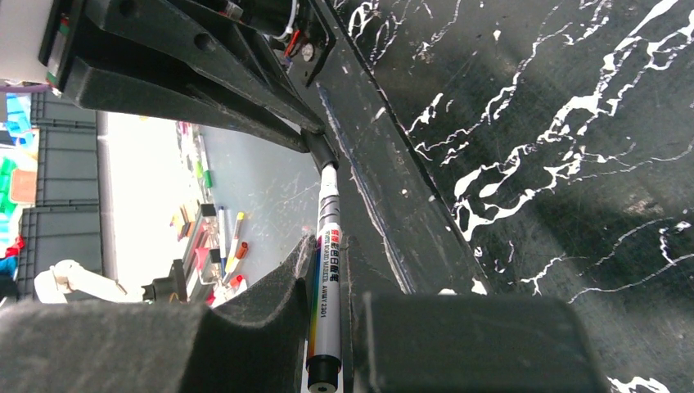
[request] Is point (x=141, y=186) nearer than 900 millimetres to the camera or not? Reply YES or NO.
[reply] NO
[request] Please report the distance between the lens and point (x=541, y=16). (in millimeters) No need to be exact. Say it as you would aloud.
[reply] two hundred two millimetres
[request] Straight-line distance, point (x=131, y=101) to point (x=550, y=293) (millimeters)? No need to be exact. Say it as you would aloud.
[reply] two hundred forty-five millimetres
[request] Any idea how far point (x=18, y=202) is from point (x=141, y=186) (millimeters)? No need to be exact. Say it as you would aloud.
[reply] five hundred ninety-nine millimetres
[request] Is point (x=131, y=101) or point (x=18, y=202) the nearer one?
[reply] point (x=131, y=101)
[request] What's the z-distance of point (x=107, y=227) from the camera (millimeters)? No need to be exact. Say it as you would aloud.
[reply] two thousand forty-one millimetres
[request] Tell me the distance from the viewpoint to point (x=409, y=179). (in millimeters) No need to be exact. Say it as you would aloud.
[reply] two hundred ninety-four millimetres
